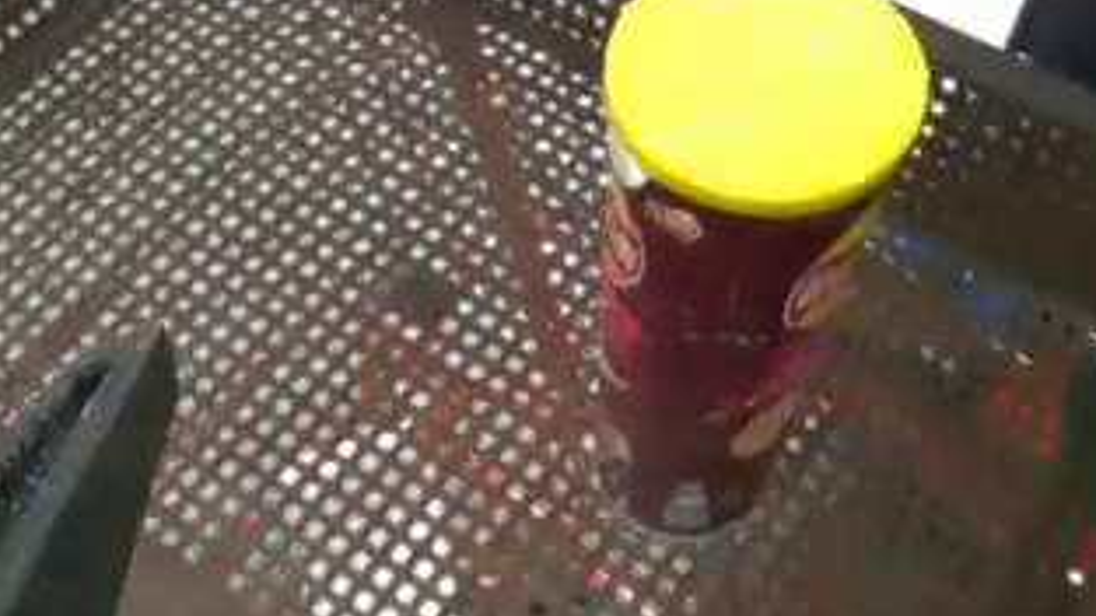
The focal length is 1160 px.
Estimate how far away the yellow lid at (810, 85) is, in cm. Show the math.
True size ≈ 7.6 cm
Opposite edges: (607, 85), (926, 85)
Size in the image = 926 - 607 = 319 px
Distance = focal length · true size / size in the image = 1160 · 7.6 / 319 = 27.6 cm
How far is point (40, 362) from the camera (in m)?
0.475
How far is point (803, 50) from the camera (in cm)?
28.1
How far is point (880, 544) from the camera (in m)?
0.440
